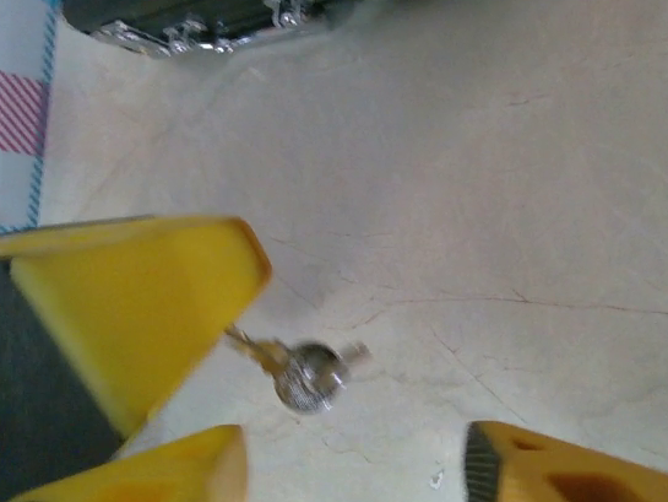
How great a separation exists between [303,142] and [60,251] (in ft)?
0.686

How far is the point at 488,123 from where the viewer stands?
20.4 cm

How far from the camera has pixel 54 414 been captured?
3.17 inches

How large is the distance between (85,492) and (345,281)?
0.192 metres

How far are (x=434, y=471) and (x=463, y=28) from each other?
0.199 meters

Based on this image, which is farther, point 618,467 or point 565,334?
point 565,334

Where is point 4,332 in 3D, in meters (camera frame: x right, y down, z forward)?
(-0.053, 0.013, 0.078)

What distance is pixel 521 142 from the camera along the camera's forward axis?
19.5cm

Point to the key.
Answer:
[310,376]

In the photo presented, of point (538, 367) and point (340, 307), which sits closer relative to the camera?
point (538, 367)

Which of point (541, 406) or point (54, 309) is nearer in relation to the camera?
point (54, 309)

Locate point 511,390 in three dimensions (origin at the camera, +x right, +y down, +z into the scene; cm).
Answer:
(7.3, 5.8, 19.4)

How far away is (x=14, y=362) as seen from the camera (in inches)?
3.11

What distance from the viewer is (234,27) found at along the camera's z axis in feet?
0.925

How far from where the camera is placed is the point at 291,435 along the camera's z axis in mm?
277

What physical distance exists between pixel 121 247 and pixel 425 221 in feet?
0.531

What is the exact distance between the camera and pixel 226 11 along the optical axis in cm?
26.4

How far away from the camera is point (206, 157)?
337mm
